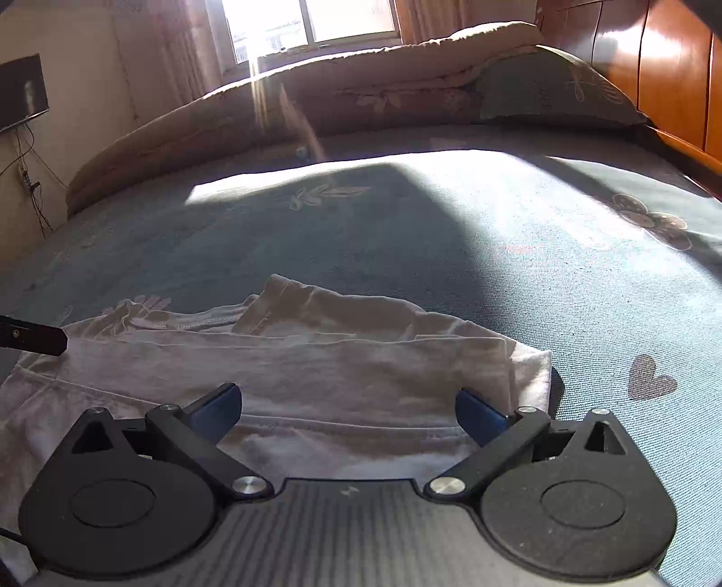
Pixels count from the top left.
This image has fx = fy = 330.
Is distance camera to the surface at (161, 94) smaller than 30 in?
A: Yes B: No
B
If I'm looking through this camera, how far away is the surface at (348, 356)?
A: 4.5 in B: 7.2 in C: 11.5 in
B
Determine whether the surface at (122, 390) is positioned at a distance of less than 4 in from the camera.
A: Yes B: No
B
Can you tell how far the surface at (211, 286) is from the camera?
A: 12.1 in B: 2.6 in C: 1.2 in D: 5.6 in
A
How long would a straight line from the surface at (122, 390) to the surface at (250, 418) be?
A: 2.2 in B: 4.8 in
B
